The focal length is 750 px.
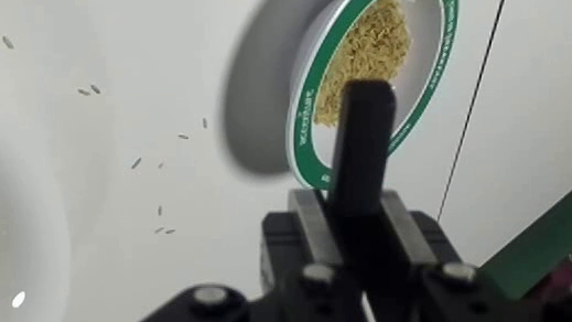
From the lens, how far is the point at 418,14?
0.513 metres

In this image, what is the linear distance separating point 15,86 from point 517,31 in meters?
0.534

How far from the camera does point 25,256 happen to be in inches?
13.94

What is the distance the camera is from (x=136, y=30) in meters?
0.373

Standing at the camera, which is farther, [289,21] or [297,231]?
[289,21]

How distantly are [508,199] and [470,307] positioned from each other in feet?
2.892

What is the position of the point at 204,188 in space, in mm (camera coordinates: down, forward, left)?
(17, 480, 53)

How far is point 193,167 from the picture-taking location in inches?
18.20

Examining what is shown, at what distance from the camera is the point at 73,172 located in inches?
15.25

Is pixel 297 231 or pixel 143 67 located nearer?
pixel 297 231

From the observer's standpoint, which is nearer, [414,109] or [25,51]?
[25,51]

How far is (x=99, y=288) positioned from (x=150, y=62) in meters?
0.147

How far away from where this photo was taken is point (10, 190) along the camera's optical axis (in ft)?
1.073

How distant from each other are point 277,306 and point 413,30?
1.391 ft

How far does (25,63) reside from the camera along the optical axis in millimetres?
332

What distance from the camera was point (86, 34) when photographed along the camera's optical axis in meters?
0.351

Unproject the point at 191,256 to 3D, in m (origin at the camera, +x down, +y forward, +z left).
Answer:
(0.064, 0.507, 0.065)

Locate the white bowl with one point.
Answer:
(24, 245)
